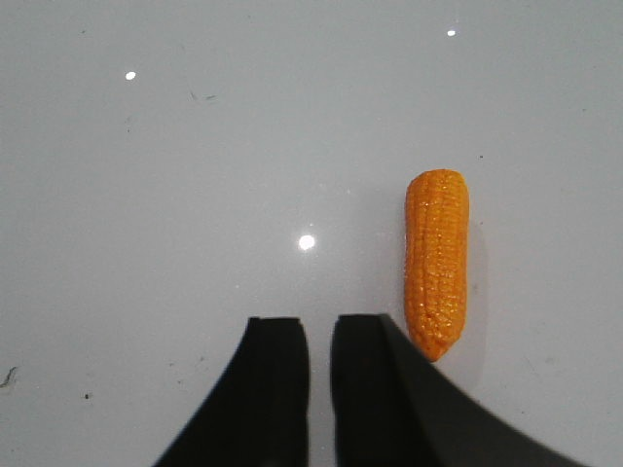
(1) Camera-to-spot at (43, 19) range? In millimeters, please. Digits only.
Solution: 665
(2) How far is the spot at (608, 341) to the spot at (72, 241)? In millimeters, please. Digits only.
Solution: 419
(3) Along the viewing direction, how far away is the spot at (516, 305)? In millimeters, please. Digits only.
Solution: 321
(4) Tell me if the spot at (466, 78) is nearer to the camera than 230 mm. Return a boolean.
Solution: false
(5) Is the spot at (608, 341) nearer the camera than the spot at (254, 275), or is it the reverse?
Solution: spot at (608, 341)
(6) What is the Euclidean distance between the spot at (254, 275) and the spot at (206, 61)? In millimeters, please. Digits only.
Solution: 284
(7) Which of these is closer to the viewer: the spot at (72, 241) or the spot at (206, 61)?
Solution: spot at (72, 241)
